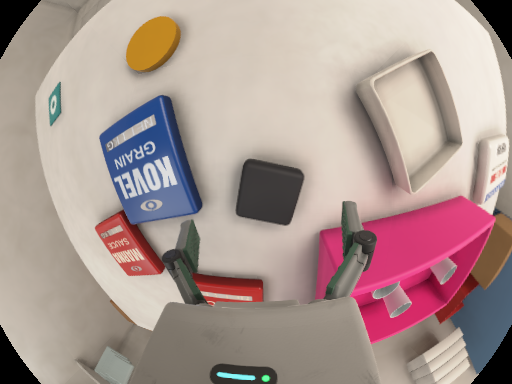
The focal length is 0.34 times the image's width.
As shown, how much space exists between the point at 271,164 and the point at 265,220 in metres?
0.076

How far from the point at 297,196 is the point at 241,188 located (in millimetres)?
72

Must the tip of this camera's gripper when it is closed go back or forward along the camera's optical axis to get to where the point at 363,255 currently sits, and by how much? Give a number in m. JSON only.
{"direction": "back", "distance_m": 0.069}

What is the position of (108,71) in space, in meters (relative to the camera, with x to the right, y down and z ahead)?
(-0.278, -0.227, 0.184)

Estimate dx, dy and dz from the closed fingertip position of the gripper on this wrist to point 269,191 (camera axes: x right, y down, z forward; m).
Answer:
(0.007, -0.029, 0.061)

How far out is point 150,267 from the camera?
0.301m

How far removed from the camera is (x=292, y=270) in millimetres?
304

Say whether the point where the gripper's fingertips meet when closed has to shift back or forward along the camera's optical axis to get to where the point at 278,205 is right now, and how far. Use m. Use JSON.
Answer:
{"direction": "forward", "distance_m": 0.068}

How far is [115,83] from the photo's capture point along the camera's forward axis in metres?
0.194

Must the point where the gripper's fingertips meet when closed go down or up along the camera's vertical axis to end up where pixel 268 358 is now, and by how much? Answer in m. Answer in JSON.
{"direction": "down", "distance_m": 0.019}

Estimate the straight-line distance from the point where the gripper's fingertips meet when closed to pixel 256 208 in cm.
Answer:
7.2

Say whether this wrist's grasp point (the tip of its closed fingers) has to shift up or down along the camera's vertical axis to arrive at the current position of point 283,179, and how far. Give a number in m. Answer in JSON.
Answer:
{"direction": "up", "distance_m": 0.043}

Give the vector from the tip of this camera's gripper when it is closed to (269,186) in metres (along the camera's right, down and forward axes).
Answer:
(0.007, -0.035, 0.059)

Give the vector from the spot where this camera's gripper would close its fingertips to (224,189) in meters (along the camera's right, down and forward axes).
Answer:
(-0.056, -0.032, 0.098)

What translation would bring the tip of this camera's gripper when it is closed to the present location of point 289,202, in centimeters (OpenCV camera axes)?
(3.3, -1.5, 6.5)

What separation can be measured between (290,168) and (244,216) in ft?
0.290

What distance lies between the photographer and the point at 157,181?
224mm

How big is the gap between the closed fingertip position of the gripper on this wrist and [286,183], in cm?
7.3

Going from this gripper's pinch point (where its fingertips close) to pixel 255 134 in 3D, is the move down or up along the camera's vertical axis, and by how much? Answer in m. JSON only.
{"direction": "up", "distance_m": 0.104}

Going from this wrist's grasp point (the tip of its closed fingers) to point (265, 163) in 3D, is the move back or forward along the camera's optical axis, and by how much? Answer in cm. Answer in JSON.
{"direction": "forward", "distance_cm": 5.8}
